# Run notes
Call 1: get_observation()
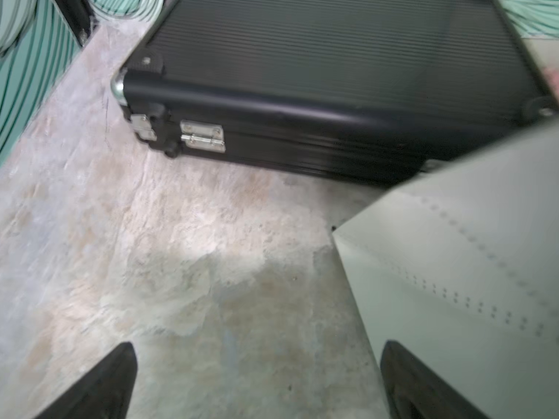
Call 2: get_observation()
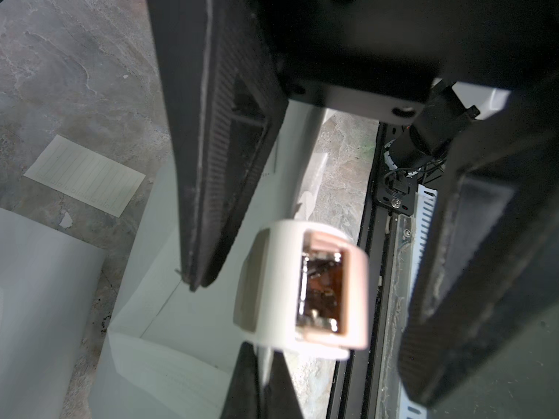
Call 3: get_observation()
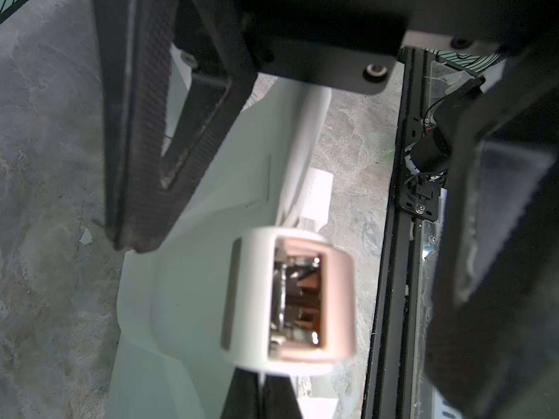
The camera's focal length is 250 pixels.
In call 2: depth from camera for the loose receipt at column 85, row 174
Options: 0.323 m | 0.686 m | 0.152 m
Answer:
0.323 m
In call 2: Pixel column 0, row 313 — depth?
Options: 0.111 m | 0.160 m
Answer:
0.160 m
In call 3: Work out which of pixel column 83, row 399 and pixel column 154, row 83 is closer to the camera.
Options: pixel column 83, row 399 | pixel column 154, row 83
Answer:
pixel column 154, row 83
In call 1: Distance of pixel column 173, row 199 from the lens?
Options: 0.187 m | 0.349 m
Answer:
0.187 m
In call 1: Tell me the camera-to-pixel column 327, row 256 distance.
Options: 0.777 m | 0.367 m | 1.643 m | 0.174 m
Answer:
0.174 m
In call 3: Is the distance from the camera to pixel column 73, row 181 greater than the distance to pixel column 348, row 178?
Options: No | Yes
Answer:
No
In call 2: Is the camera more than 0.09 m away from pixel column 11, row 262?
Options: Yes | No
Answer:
Yes
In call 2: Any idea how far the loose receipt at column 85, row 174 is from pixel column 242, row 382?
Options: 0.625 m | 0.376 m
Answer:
0.376 m
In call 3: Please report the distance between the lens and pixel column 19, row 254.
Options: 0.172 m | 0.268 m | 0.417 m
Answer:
0.268 m
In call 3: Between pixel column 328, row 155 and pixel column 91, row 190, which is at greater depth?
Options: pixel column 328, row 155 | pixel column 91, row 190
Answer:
pixel column 328, row 155
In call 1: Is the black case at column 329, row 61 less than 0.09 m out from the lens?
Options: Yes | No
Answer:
No
